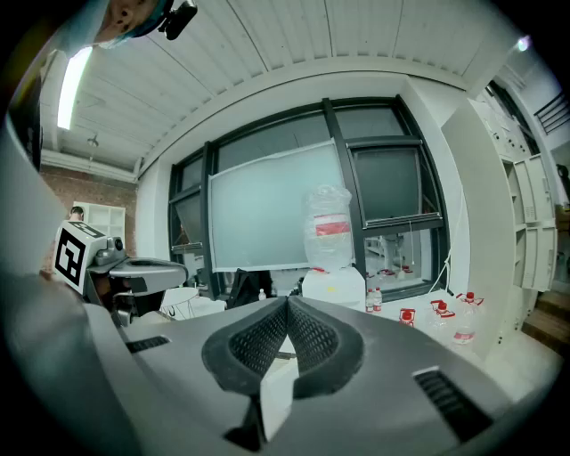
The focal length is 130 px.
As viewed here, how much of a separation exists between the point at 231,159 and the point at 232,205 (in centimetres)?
76.2

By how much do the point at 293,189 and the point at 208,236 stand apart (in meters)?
1.293

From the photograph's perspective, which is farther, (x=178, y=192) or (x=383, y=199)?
(x=178, y=192)

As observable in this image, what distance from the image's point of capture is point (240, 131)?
1710mm

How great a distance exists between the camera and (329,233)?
67.3cm

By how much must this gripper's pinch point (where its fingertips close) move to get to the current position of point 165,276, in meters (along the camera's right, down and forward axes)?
(-0.155, 0.014, 0.031)

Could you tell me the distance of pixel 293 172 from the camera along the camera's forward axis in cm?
143.5

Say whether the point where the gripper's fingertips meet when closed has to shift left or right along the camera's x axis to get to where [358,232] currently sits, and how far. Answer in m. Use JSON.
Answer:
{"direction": "right", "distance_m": 0.668}

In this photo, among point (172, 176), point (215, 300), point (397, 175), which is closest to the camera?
point (397, 175)

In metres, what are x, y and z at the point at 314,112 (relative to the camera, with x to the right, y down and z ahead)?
(0.382, -1.533, 1.460)

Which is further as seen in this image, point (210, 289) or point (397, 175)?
point (210, 289)

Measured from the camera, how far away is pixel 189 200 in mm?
1911

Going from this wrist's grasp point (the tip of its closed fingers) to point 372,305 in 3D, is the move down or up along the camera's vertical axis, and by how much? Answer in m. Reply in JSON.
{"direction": "down", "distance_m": 0.602}

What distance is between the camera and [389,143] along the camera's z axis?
1.083 meters

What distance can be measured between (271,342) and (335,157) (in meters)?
1.591

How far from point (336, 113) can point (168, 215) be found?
315.7 centimetres

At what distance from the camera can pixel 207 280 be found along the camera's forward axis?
1584mm

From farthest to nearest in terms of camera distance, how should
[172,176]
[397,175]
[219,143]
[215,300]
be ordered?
[172,176], [219,143], [215,300], [397,175]

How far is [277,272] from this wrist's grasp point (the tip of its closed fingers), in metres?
1.479

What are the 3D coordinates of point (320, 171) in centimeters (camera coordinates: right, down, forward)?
(36.3, -59.4, 135.4)

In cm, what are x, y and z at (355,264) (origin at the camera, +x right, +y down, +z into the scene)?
(63.8, 35.2, 112.8)

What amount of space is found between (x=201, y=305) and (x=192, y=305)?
13.7cm

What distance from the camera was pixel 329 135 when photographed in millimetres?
1423

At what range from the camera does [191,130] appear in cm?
155.5

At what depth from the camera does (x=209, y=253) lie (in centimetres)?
165.4

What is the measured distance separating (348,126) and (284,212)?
54.13 inches

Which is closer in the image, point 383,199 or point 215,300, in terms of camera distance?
point 383,199
